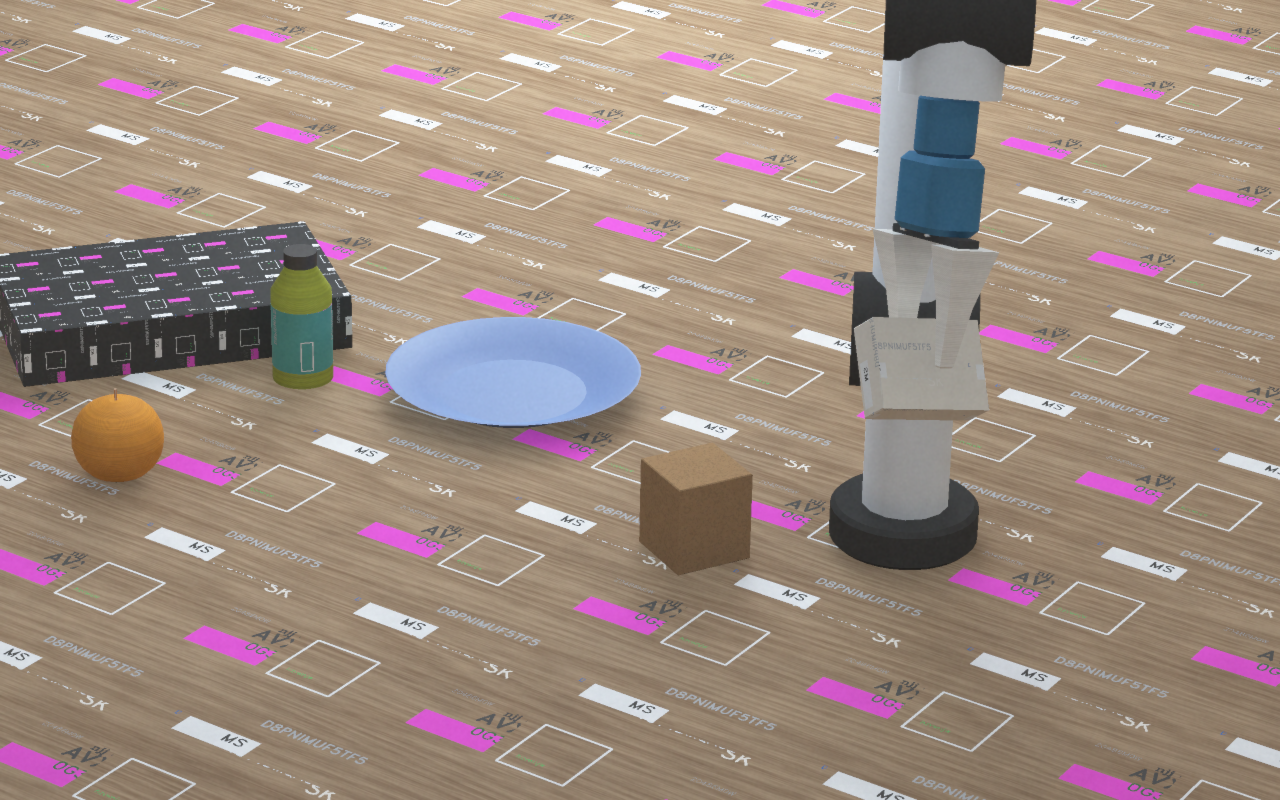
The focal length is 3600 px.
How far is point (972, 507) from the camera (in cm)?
298.3
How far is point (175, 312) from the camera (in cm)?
326.2
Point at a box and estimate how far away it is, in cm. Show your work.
Position in the image: (914, 372)
Edges: (859, 368), (983, 369)
Apparent span = sqrt((983 - 859)^2 + (369 - 368)^2) = 124 px
Real span: about 9.1 cm
Distance from the camera = focal length * real span / apparent span = 3600 * 9.1 / 124 = 264.2 cm
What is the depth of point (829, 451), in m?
3.151
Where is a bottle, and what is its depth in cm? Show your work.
Position in the image: (301, 321)
Edges: (299, 244), (303, 388)
Apparent span = sqrt((303 - 299)^2 + (388 - 244)^2) = 144 px
Real span: about 13.2 cm
Distance from the camera = focal length * real span / apparent span = 3600 * 13.2 / 144 = 330.0 cm
